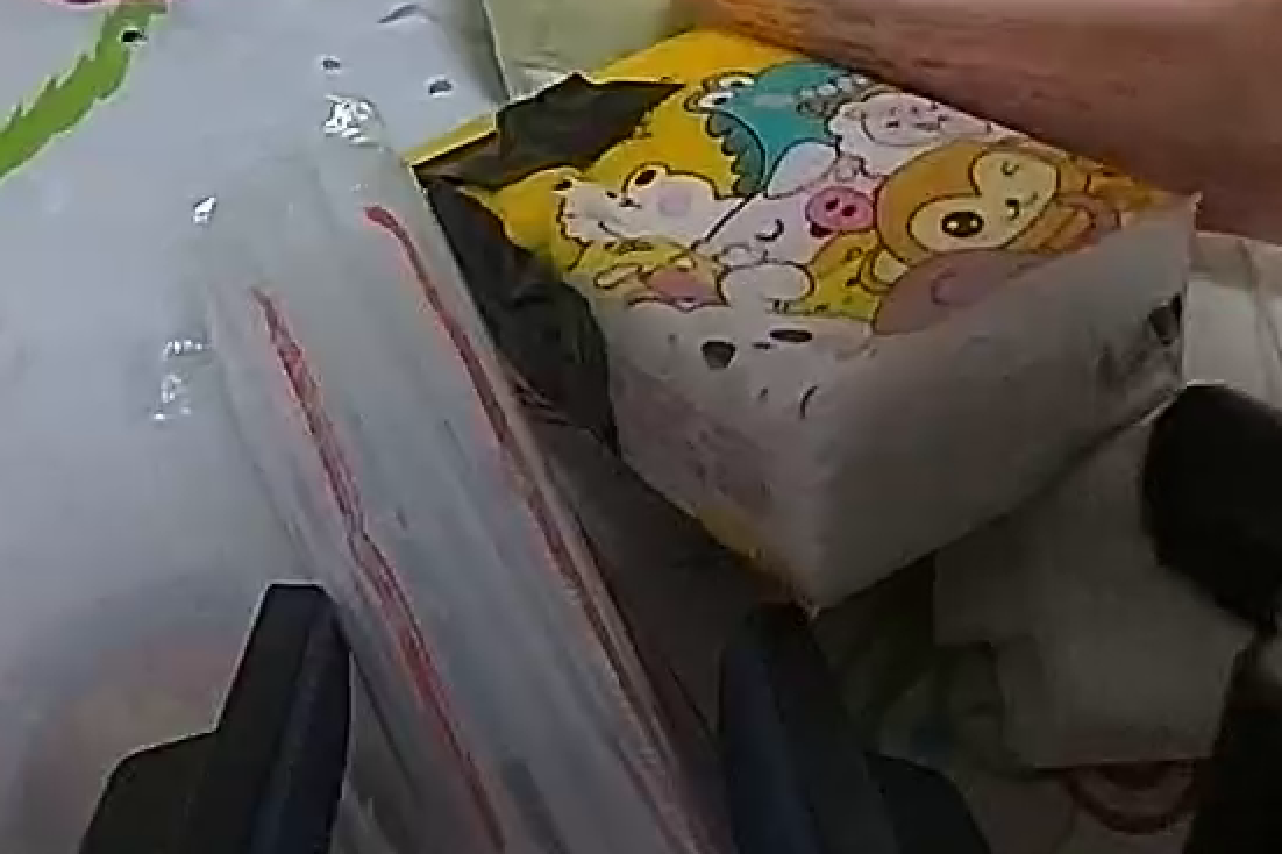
<question>Based on the image, is the cartoon-printed packet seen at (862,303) less than 2 centimetres across?
(1) Yes
(2) No</question>
<answer>2</answer>
<question>Holding the camera still, in which sideways direction must the cartoon-printed packet be moved to be centred in the image?
(1) right
(2) left</question>
<answer>2</answer>
